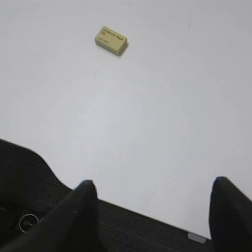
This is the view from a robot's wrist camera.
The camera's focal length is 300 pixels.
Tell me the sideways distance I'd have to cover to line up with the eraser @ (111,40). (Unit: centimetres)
4.6 cm left
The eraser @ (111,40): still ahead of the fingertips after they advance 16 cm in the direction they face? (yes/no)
Yes
